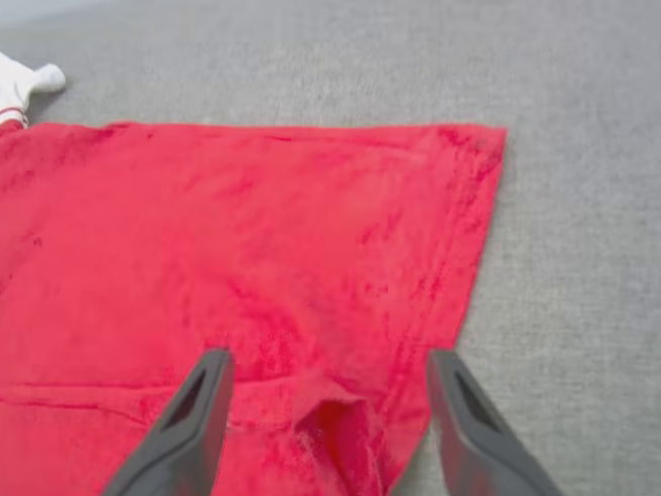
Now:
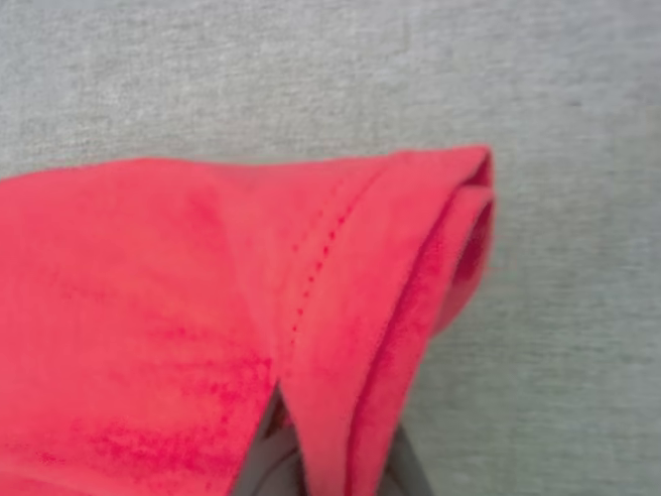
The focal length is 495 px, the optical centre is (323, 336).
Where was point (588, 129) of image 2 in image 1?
[654, 239]
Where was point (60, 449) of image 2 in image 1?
hidden
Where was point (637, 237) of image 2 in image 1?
out of view
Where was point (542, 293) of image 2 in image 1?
[631, 348]
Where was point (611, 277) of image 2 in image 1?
out of view
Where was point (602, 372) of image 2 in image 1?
out of view
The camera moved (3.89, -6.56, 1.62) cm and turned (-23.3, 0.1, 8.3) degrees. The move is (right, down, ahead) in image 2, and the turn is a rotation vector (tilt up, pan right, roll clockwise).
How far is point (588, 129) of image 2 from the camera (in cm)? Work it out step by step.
In image 1: (654, 239)
Lens distortion: small
With the camera's turn undone = (654, 239) rotated by (23.3, -0.1, -8.3) degrees = (686, -65)
Disparity in y = -65 - 129 = -194 px
Pixels from centre = -65 - 336 = -401 px
Depth = (focal length × move down - pixels from centre × move ahead) / disparity = (495 × (-6.56) - (-401) × 1.62) / (-194) = (-3247.2 - (-649.62)) / (-194) = -2597.58 / (-194) = 13.4 cm
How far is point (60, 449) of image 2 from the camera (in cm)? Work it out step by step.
In image 1: hidden, so can't triangulate
Estimated depth ≈ 17.4 cm
